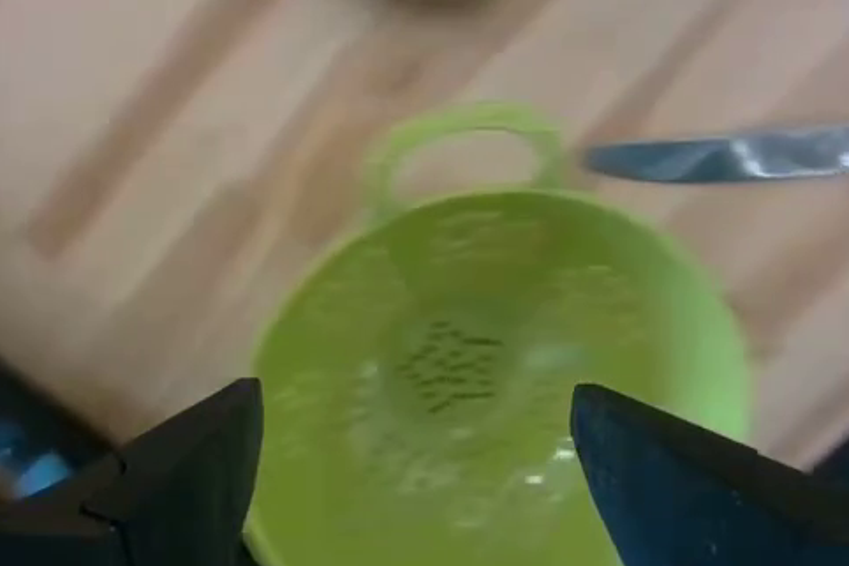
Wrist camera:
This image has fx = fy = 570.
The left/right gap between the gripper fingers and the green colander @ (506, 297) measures 4 centimeters right.
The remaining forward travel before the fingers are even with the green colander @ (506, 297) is 10 centimeters.
